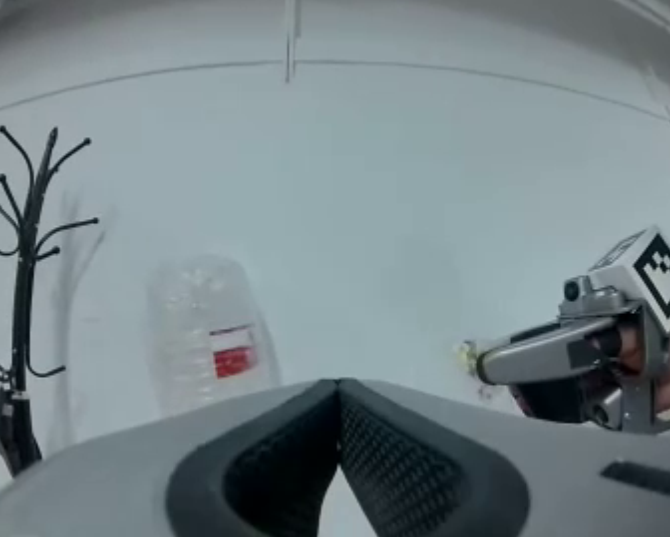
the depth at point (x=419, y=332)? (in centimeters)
89.9 cm.
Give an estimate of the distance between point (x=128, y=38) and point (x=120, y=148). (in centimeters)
63.7 cm.
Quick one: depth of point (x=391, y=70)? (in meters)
1.031 m.
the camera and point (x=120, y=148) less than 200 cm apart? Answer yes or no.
Yes.
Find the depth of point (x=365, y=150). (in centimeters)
97.0 cm.
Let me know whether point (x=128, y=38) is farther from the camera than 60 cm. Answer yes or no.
Yes.
